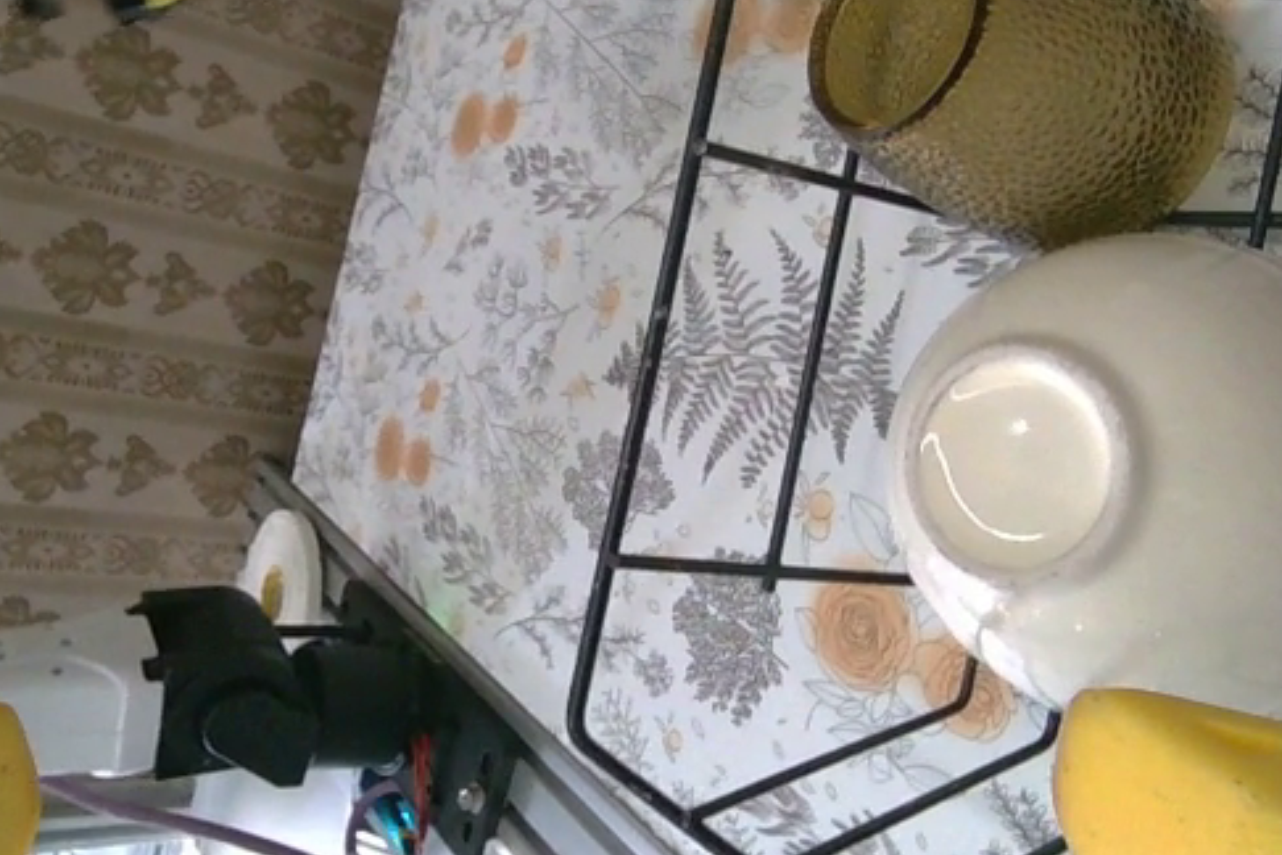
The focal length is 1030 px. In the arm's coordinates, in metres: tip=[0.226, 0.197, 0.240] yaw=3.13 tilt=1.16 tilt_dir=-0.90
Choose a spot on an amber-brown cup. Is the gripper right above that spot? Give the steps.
Amber-brown cup: at (1019, 77)
Going straight down, the gripper lands: right of the picture
Error right in the picture ≈ -0.009 m
Error up in the picture ≈ 0.129 m
Picture right, in the arm's axes = (cos(yaw), sin(yaw)) = (cos(3.13), sin(3.13)) = (-1.000, 0.012)
Picture up, in the arm's axes = (-sin(yaw), cos(yaw)) = (-0.012, -1.000)
Move = error right * picture right + error up * picture up = -0.009 * (-1.000, 0.012) + 0.129 * (-0.012, -1.000) = (0.007, -0.129) m
Target = tip + move = (0.226, 0.197) + (0.007, -0.129) = (0.233, 0.068) m
Length of the move = sqrt(0.007^2 + (-0.129)^2) = 0.129 m
Lined up (within 0.02 m)? 0.129 >= 0.02, so no
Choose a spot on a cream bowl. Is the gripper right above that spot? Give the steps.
Cream bowl: at (1132, 431)
Going straight down, the gripper lands: right of the picture
Error right in the picture ≈ -0.007 m
Error up in the picture ≈ 0.052 m
Picture right, in the arm's axes = (cos(yaw), sin(yaw)) = (cos(3.13), sin(3.13)) = (-1.000, 0.012)
Picture up, in the arm's axes = (-sin(yaw), cos(yaw)) = (-0.012, -1.000)
Move = error right * picture right + error up * picture up = -0.007 * (-1.000, 0.012) + 0.052 * (-0.012, -1.000) = (0.006, -0.052) m
Target = tip + move = (0.226, 0.197) + (0.006, -0.052) = (0.232, 0.145) m
Length of the move = sqrt(0.006^2 + (-0.052)^2) = 0.052 m
Lined up (within 0.02 m)? 0.052 >= 0.02, so no
